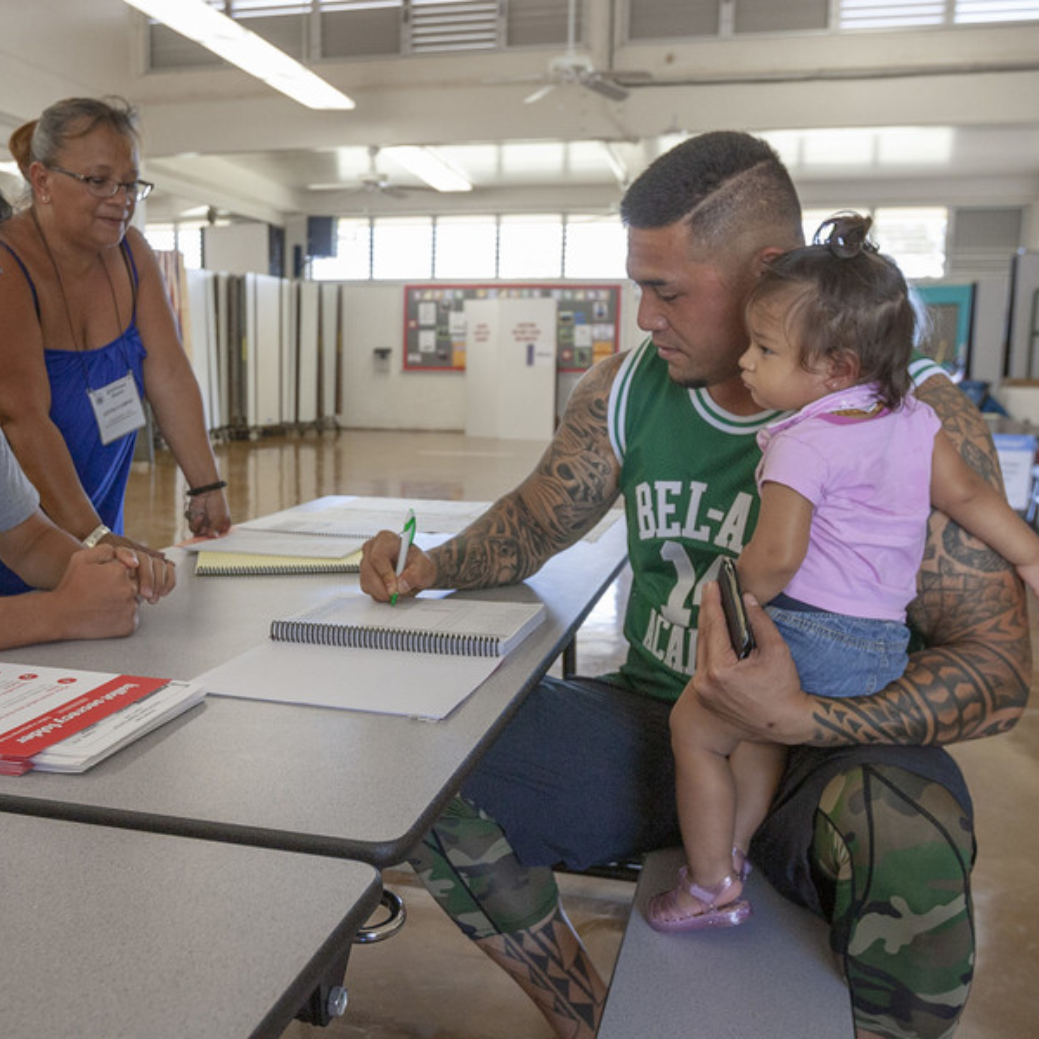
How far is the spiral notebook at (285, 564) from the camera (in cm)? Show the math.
Endpoints: (189, 547), (361, 547)
True size ~ 31.1 cm
Apparent size = 361 - 189 = 172 px
Focal length ~ 1150 px
Distance = focal length * true size / apparent size = 1150 * 31.1 / 172 = 207.9 cm
